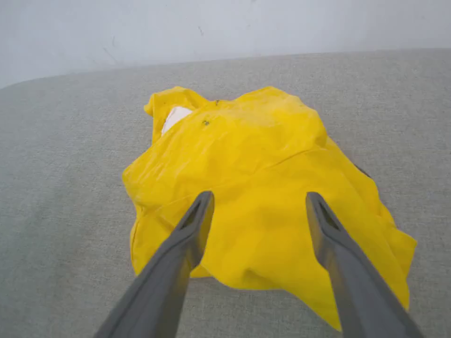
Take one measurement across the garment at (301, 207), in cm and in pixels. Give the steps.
True span ≈ 21.2 cm
Edge pixels: (135, 161), (411, 238)
Span in pixels = √((411 − 135)² + (238 − 161)²) = 287 px
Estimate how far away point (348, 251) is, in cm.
7.4
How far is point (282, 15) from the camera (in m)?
0.46
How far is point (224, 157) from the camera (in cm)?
15.7
